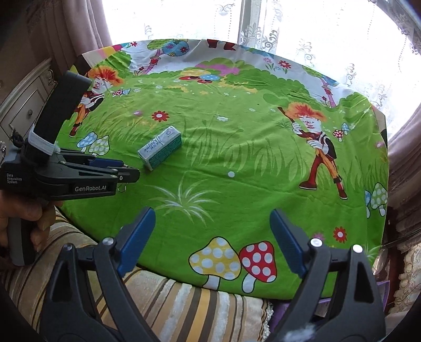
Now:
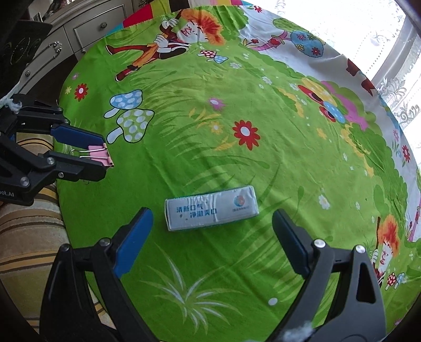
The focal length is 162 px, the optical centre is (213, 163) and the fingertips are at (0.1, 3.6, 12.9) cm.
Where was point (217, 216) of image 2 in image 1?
[162, 142]
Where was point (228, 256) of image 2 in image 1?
[185, 165]
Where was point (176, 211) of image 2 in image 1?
[144, 151]
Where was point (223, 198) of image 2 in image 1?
[160, 135]
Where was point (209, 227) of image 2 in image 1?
[165, 156]
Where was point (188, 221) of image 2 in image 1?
[151, 151]
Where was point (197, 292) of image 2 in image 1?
[183, 193]
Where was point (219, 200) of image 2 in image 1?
[159, 136]
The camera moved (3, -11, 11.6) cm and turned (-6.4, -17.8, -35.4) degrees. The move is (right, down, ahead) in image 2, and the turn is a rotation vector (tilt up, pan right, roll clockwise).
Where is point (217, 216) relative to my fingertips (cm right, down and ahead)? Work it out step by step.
Match in image 1: (162, 142)
Lens distortion: small
Corrected for the turn = (162, 142) rotated by (6.4, 17.8, 35.4) degrees = (237, 114)
Shift in y = 114 − 216 = -102 px
Pixels from centre = 114 − 163 = -49 px
Depth = (focal length × move down − pixels from centre × move ahead) ÷ shift = (162 × (-11) − (-49) × 11.6) ÷ (-102) = (-1782 − (-568.4)) ÷ (-102) = -1213.6 ÷ (-102) = 11.9 cm
Right of the camera = (x − centre x) × depth ÷ focal length = (217 − 213) × 11.9 ÷ 162 = 0.3 cm
Down from the camera = (y − centre y) × depth ÷ focal length = (216 − 163) × 11.9 ÷ 162 = 3.9 cm
From the fingertips = (right, down, depth) − fingertips = (0.3, 3.9, 11.9) − (0.1, 3.6, 12.9) = (0.2, 0.3, -1.0) cm
Between the fingers? yes
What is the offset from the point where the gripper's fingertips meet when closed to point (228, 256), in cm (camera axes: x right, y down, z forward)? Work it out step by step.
Match in image 1: (185, 165)
Lens distortion: too large to triangulate
Estimated depth ≈ 12.9 cm
Right of the camera ≈ 1.4 cm
Down from the camera ≈ 8.4 cm
From the fingertips = (right, down, depth) − fingertips = (1.4, 8.4, 12.9) − (0.1, 3.6, 12.9) = (1.3, 4.8, 0.0) cm
Between the fingers? no
